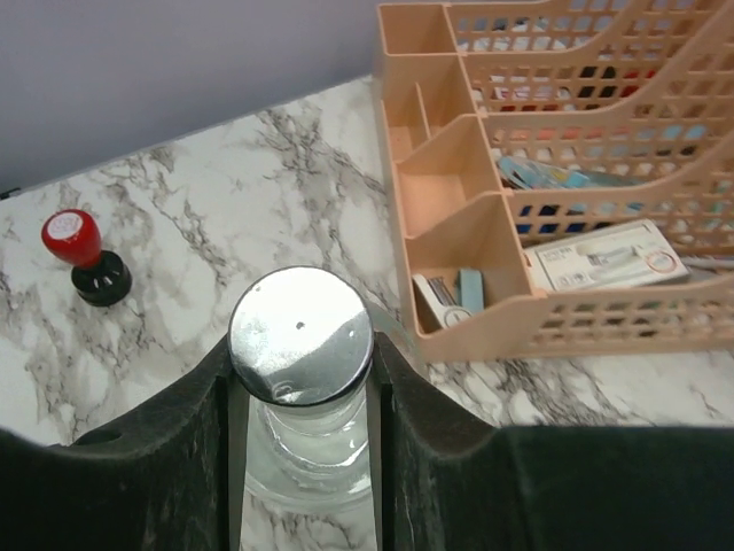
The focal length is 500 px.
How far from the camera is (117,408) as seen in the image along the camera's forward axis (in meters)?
0.329

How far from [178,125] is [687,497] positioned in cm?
55.5

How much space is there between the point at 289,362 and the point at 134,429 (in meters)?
0.040

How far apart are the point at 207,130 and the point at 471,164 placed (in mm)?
289

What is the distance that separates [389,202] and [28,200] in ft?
1.065

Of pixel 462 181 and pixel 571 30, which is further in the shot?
pixel 571 30

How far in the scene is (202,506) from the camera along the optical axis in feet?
0.262

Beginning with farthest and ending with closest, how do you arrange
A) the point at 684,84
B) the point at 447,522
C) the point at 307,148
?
1. the point at 307,148
2. the point at 684,84
3. the point at 447,522

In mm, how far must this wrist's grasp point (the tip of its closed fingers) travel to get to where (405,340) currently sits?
220

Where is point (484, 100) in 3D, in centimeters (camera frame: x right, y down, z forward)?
(10.8, -16.3, 47.1)

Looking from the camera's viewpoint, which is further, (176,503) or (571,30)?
(571,30)

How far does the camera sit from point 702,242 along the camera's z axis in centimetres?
41.3

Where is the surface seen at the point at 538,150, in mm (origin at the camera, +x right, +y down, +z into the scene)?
(142, -104, 426)

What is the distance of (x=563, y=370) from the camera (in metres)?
0.368

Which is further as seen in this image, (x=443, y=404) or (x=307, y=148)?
(x=307, y=148)

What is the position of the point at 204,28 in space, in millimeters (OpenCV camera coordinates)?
(-153, -233, 458)

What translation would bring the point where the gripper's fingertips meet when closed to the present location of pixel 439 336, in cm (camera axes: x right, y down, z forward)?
(6.3, 2.0, 17.8)

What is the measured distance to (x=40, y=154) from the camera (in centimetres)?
45.6

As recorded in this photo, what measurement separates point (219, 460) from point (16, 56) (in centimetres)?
45.1

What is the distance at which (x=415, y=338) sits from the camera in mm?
337

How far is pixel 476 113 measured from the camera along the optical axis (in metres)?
0.384

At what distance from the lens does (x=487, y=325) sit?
1.045 ft

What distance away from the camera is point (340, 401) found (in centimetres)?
11.2

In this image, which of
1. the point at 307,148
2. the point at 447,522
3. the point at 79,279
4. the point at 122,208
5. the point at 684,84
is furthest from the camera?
the point at 307,148

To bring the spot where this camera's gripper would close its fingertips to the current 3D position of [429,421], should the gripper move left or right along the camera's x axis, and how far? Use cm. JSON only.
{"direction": "right", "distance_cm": 2.6}

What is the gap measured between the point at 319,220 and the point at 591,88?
29.1 centimetres

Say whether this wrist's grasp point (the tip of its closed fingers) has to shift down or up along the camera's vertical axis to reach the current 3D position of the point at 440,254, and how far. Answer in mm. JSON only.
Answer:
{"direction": "up", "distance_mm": 36}
